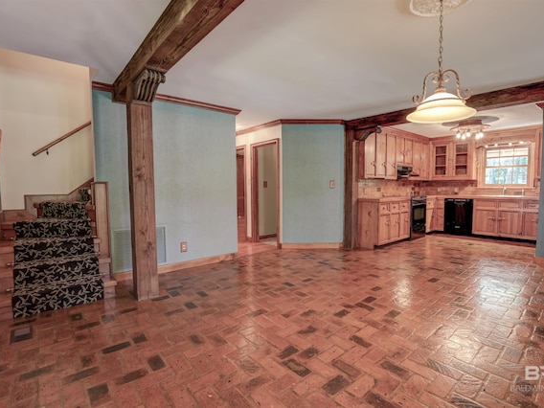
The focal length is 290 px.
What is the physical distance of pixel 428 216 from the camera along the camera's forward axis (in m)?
6.68

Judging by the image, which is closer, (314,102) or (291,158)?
(314,102)

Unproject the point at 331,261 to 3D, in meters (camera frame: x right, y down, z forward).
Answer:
(0.92, 0.89, 4.36)

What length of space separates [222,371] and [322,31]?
2540mm

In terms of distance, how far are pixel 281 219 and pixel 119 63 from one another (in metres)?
3.39

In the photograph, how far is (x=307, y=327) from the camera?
235cm

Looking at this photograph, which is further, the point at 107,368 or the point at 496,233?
the point at 496,233

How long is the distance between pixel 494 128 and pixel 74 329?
309 inches

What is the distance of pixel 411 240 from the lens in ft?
19.6

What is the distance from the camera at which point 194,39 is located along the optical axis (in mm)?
2059

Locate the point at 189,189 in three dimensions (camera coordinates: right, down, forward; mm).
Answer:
(-1165, -209, 4090)

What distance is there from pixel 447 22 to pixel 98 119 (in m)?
3.62

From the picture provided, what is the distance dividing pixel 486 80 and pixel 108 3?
150 inches

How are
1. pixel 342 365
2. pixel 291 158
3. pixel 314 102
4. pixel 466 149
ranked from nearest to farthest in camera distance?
pixel 342 365, pixel 314 102, pixel 291 158, pixel 466 149

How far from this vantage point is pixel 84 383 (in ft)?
5.73

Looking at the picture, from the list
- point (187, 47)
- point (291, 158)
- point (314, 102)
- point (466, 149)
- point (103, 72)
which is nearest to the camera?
point (187, 47)

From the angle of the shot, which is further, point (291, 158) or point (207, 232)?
point (291, 158)

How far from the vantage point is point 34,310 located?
2.70 meters

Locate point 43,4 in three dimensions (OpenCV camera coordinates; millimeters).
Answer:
(-1529, -1340, 1980)

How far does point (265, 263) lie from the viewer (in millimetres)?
4311

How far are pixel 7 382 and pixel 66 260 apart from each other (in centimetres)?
149

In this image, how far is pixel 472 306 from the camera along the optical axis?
2.66 meters

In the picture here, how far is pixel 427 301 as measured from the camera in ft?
9.22
